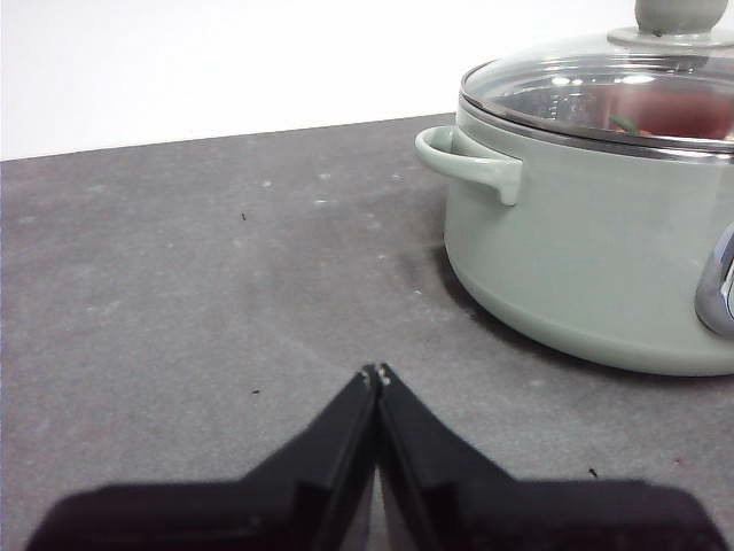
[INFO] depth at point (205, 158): 659 millimetres.
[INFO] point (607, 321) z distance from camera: 267 millimetres.
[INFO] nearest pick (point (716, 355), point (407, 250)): Point (716, 355).
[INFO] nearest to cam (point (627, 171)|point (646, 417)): Point (627, 171).
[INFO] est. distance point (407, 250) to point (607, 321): 200 millimetres.
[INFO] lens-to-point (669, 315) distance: 252 millimetres.
